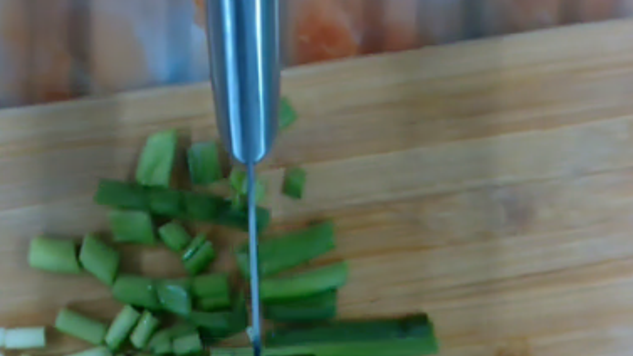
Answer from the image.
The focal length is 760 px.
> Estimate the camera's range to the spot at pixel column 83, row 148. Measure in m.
0.292 m
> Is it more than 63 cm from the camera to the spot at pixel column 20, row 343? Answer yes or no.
no
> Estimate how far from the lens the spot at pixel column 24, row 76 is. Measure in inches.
12.0 in
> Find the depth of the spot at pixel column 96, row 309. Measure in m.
0.295 m
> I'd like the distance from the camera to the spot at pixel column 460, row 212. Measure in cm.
30.5 cm
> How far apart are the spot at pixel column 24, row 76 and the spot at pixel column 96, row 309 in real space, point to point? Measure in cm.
10.0 cm
